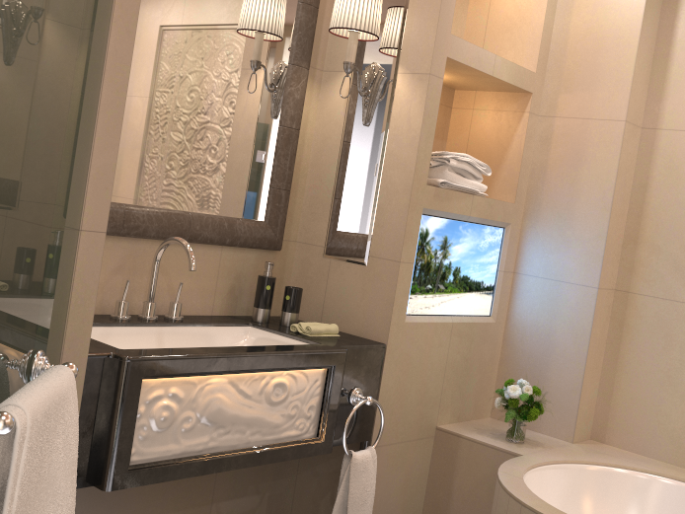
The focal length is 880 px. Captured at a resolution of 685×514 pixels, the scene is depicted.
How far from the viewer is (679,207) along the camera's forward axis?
128 inches

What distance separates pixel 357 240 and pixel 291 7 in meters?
0.84

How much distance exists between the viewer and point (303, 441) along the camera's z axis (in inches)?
105

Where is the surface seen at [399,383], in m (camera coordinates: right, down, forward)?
(0.20, 0.44, 3.05)

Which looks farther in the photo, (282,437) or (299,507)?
(299,507)

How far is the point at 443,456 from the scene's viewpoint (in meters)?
3.24

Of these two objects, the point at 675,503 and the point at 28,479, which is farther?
the point at 675,503

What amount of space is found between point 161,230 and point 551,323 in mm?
1560

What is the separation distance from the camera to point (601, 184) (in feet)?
10.8

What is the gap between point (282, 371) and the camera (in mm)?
2571

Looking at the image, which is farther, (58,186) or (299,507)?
(299,507)

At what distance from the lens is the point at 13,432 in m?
1.29

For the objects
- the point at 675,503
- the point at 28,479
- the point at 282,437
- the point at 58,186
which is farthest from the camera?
the point at 675,503

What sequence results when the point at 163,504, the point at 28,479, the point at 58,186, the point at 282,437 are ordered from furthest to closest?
1. the point at 163,504
2. the point at 282,437
3. the point at 58,186
4. the point at 28,479

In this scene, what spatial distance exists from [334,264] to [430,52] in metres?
0.82

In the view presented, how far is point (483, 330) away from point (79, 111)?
1.78m

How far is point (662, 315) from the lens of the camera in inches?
128

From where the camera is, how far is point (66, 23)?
2424 mm

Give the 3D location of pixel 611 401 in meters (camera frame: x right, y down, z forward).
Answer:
(1.05, 0.56, 3.37)

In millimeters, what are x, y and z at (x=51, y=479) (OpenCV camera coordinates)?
(-451, 346, 1391)

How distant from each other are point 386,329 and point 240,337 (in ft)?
1.61

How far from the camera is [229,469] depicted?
2430mm

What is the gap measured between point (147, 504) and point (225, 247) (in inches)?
34.1
